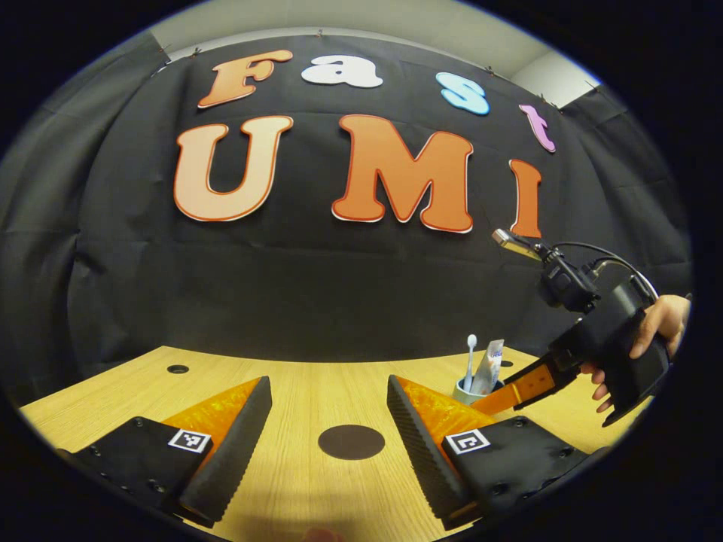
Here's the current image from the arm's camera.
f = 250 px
farther item, the point at (x=299, y=400) vs the point at (x=349, y=214): the point at (x=349, y=214)
farther item, the point at (x=504, y=321) vs the point at (x=368, y=172): the point at (x=504, y=321)
range to the point at (x=154, y=354): 396 mm
depth to the point at (x=335, y=338): 553 mm
